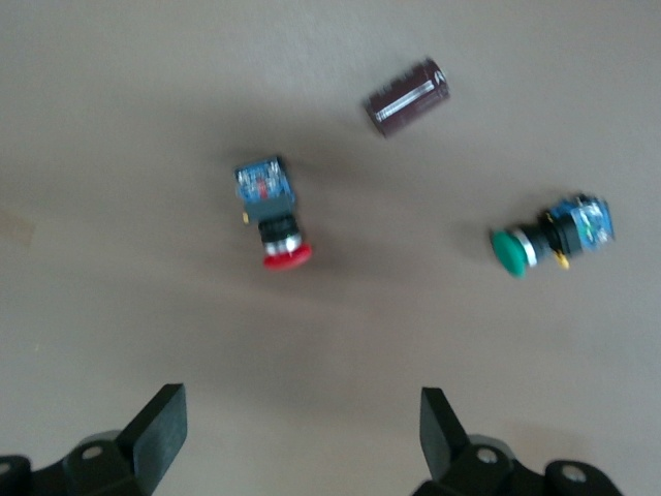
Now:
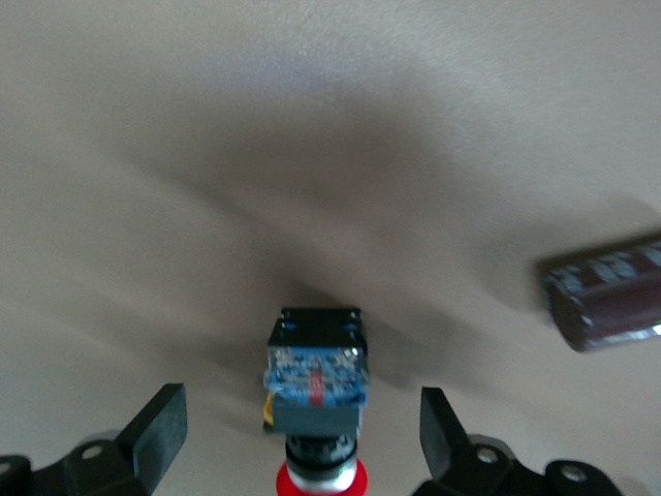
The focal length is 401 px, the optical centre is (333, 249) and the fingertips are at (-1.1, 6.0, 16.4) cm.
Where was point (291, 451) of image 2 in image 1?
[262, 234]
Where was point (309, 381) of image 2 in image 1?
[257, 186]
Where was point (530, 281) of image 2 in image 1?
[359, 112]
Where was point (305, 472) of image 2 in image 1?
[271, 243]
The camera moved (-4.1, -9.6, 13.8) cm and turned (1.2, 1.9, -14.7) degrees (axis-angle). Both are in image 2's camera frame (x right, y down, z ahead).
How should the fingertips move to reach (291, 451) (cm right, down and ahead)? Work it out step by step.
Same point in image 1: (262, 234)
Lens distortion: small
Without the rotation = (262, 234) rotated by (-1.2, -1.9, 14.7) degrees = (254, 223)
Disparity in y = 223 - 451 = -228 px
Pixels from centre = 223 - 249 = -26 px
Depth = (focal length * move down - pixels from centre * move ahead) / disparity = (401 * (-9.6) - (-26) * 13.8) / (-228) = (-3849.6 - (-358.8)) / (-228) = -3490.8 / (-228) = 15.3 cm
Right of the camera = (x - centre x) * depth / focal length = (291 - 333) * 15.3 / 401 = -1.6 cm
Down from the camera = (y - centre y) * depth / focal length = (451 - 249) * 15.3 / 401 = 7.7 cm
From the fingertips = (right, down, depth) - fingertips = (-1.6, 7.7, 15.3) - (-1.1, 6.0, 16.4) = (-0.5, 1.7, -1.1) cm
Between the fingers? maybe
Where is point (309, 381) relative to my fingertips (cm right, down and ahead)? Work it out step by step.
Same point in image 1: (257, 186)
Lens distortion: small
Without the rotation = (257, 186) rotated by (-1.2, -1.9, 14.7) degrees = (261, 175)
Disparity in y = 175 - 381 = -206 px
Pixels from centre = 175 - 249 = -74 px
Depth = (focal length * move down - pixels from centre * move ahead) / disparity = (401 * (-9.6) - (-74) * 13.8) / (-206) = (-3849.6 - (-1021.2)) / (-206) = -2828.4 / (-206) = 13.7 cm
Right of the camera = (x - centre x) * depth / focal length = (309 - 333) * 13.7 / 401 = -0.8 cm
Down from the camera = (y - centre y) * depth / focal length = (381 - 249) * 13.7 / 401 = 4.5 cm
From the fingertips = (right, down, depth) - fingertips = (-0.8, 4.5, 13.7) - (-1.1, 6.0, 16.4) = (0.3, -1.5, -2.7) cm
Between the fingers? maybe
